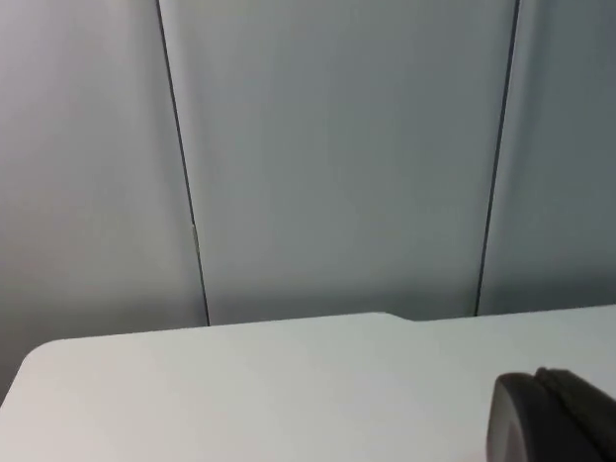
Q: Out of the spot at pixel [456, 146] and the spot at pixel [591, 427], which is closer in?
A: It looks like the spot at pixel [591, 427] is nearer.
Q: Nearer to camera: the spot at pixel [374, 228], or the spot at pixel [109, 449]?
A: The nearer one is the spot at pixel [109, 449].
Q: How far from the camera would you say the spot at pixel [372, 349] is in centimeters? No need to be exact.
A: The camera is 76 cm from the spot at pixel [372, 349].
